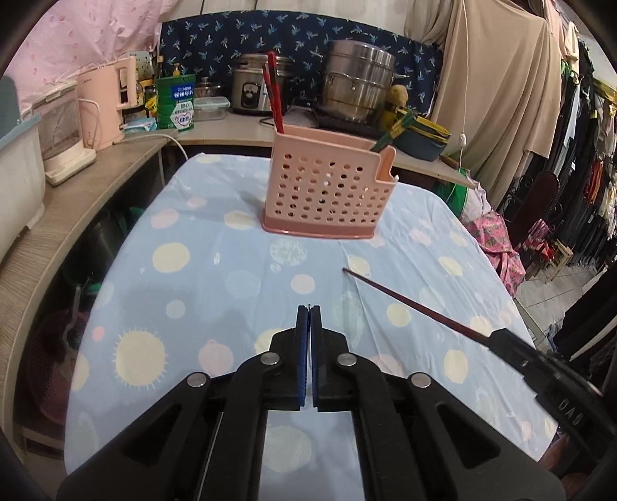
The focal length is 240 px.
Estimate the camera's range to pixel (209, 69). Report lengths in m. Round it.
0.84 metres
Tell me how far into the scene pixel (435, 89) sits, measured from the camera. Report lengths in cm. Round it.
88 centimetres
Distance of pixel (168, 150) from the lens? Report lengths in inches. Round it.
25 inches
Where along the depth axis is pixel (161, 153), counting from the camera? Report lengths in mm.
568 millimetres
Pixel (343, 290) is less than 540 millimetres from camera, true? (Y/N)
Y
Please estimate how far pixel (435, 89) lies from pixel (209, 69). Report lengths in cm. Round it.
114 centimetres
